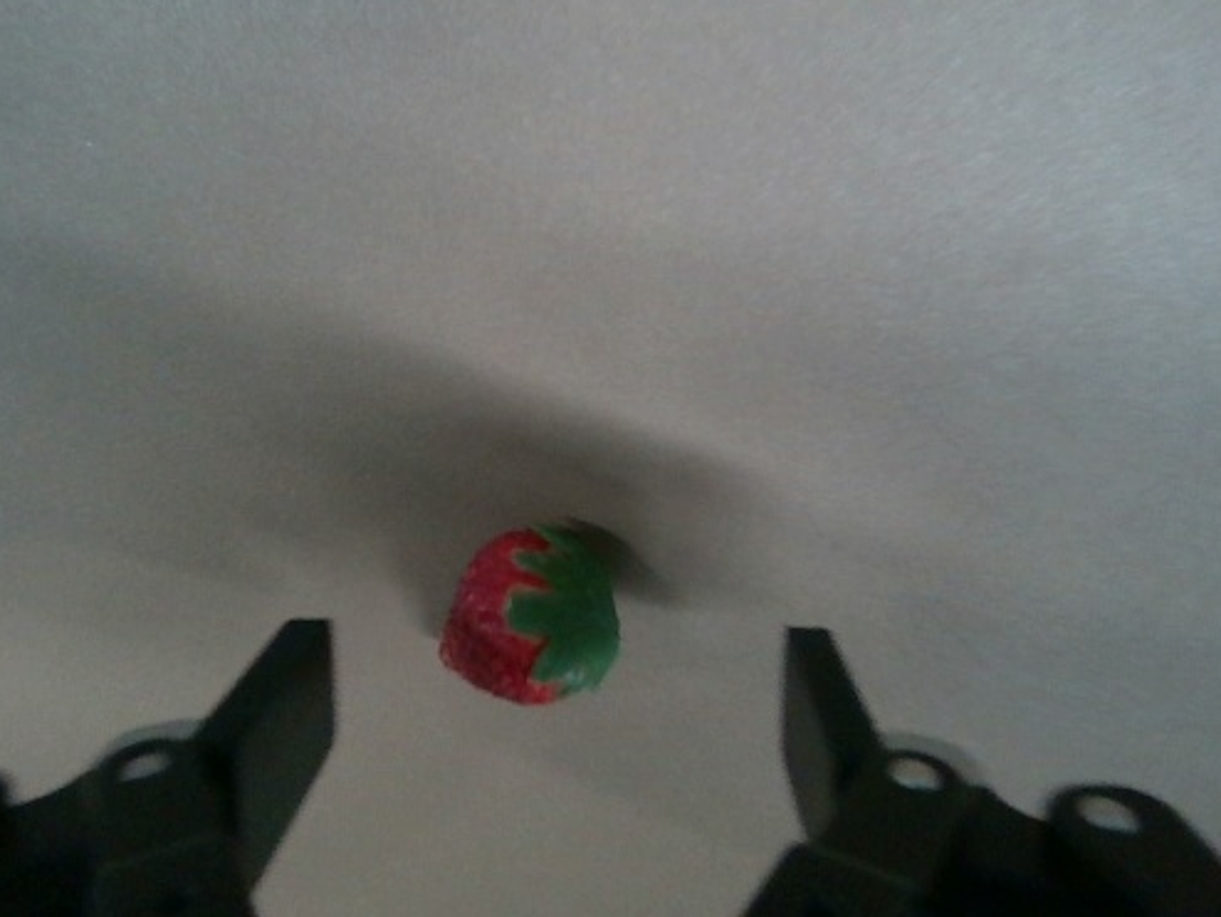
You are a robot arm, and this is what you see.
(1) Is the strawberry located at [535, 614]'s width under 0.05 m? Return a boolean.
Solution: true
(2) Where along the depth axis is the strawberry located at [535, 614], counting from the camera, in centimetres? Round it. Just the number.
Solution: 16
